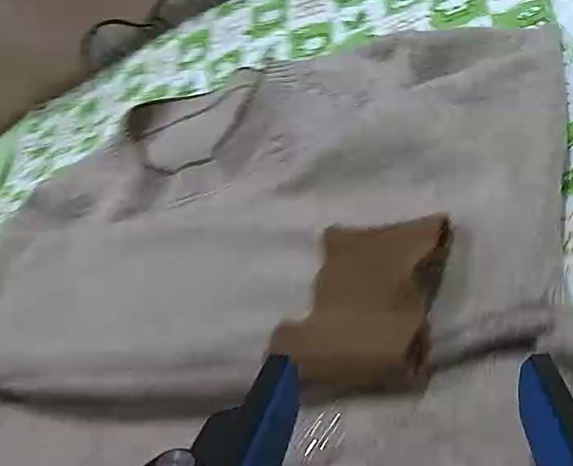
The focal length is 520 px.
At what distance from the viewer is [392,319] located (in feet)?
0.59

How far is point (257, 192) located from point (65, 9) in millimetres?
356

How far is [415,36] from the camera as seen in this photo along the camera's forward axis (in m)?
0.27

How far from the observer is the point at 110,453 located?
244 millimetres

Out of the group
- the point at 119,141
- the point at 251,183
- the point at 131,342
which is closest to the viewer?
the point at 131,342

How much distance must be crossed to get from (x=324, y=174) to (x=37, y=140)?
0.43 m

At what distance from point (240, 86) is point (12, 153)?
1.276 feet

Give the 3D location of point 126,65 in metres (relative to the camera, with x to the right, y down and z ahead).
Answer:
(-0.170, -0.168, 0.495)

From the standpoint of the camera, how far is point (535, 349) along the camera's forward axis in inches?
5.83

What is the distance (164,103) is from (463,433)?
34.4cm

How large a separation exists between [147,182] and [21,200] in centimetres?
22.3

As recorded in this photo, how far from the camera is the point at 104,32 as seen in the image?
0.50 m

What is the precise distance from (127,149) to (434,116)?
10.16 inches

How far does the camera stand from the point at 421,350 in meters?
0.17

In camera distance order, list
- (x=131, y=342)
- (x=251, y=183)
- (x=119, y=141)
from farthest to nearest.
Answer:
1. (x=119, y=141)
2. (x=251, y=183)
3. (x=131, y=342)

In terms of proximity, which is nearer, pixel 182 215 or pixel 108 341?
pixel 108 341

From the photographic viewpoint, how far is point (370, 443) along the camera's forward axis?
0.568 feet

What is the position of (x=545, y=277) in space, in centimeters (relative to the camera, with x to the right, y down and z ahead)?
(8.3, 1.5, 15.3)

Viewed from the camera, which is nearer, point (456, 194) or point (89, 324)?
point (456, 194)

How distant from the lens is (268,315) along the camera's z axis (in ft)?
0.74

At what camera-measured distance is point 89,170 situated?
1.377ft

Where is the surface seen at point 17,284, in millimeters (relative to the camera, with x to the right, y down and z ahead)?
(-214, 38, 366)
